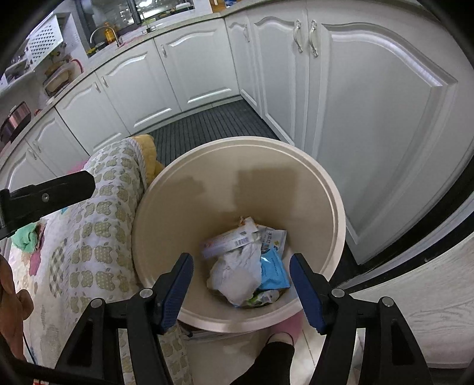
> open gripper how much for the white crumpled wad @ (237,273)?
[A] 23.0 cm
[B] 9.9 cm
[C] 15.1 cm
B
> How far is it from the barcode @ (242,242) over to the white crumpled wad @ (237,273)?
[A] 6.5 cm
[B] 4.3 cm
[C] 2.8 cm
A
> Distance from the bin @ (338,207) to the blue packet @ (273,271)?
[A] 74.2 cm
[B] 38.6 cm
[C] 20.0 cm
C
